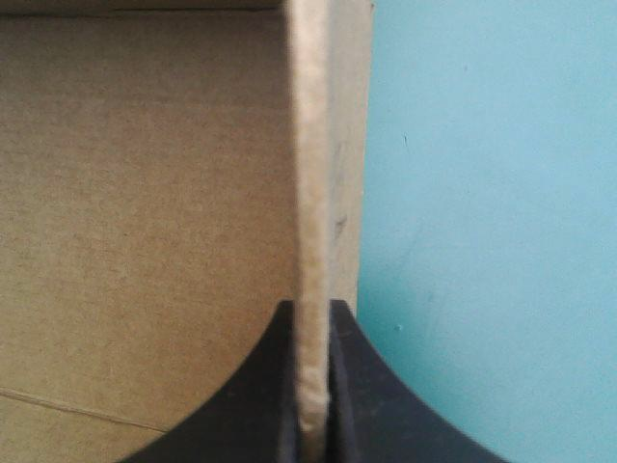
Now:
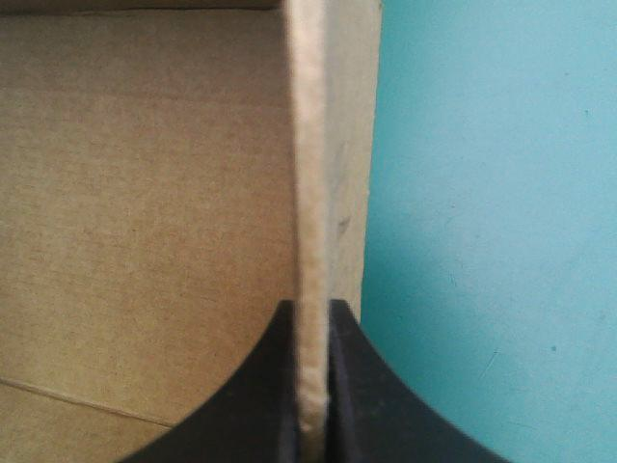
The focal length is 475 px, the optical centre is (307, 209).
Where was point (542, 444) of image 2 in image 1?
hidden
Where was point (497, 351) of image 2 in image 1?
hidden
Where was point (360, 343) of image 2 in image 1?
on the gripper
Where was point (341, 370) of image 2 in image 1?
on the gripper
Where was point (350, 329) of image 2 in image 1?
on the gripper
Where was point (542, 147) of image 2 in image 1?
[371, 171]
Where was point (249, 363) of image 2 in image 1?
on the gripper
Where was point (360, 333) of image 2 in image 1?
on the gripper
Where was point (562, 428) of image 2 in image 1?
hidden
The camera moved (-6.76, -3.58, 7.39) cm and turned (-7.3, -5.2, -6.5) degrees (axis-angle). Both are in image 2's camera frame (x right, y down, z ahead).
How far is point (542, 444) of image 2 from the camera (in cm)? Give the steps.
In image 1: hidden, so can't triangulate
Estimated depth ≈ 31.0 cm
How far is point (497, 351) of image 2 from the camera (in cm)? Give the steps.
In image 1: hidden, so can't triangulate
Estimated depth ≈ 33.0 cm
